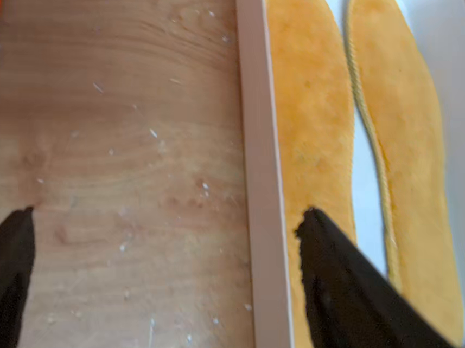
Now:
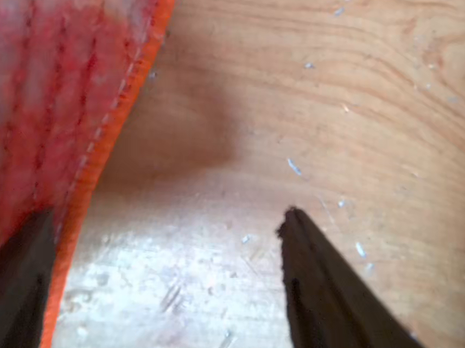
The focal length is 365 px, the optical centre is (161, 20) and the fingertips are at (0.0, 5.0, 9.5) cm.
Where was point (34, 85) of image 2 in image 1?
out of view
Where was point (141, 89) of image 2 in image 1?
out of view
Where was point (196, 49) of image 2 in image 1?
[24, 29]
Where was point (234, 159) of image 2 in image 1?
[58, 87]
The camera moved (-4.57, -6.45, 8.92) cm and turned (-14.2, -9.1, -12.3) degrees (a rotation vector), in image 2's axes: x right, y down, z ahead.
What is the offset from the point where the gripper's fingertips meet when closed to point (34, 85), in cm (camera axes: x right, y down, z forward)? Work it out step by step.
Same point in image 1: out of view, so can't triangulate
Depth by eye ≈ 9.3 cm
Right of the camera = (x - centre x) * depth / focal length = (34 - 161) * 9.3 / 365 = -3.2 cm
Down from the camera = (y - centre y) * depth / focal length = (85 - 20) * 9.3 / 365 = 1.7 cm
From the fingertips = (right, down, depth) - fingertips = (-3.2, 1.7, 9.3) - (0.0, 5.0, 9.5) = (-3.2, -3.3, -0.2) cm
If I closed now, would that point be between the fingertips? no
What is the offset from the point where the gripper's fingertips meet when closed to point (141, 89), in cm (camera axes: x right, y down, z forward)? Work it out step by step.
Same point in image 1: out of view, so can't triangulate
Depth by eye ≈ 10.3 cm
Right of the camera ≈ -0.6 cm
Down from the camera ≈ 1.8 cm
From the fingertips = (right, down, depth) - fingertips = (-0.6, 1.8, 10.3) - (0.0, 5.0, 9.5) = (-0.6, -3.2, 0.8) cm
If I closed now, would that point be between the fingertips? no
